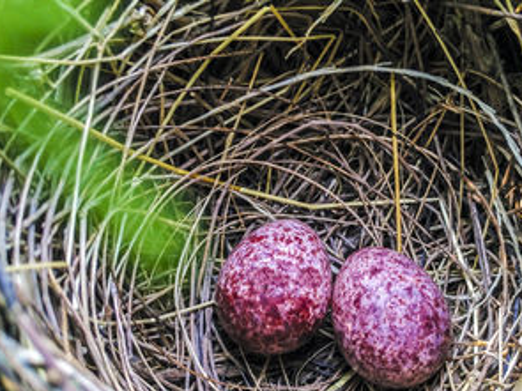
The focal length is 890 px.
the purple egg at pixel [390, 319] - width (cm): 2
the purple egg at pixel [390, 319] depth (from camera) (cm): 15
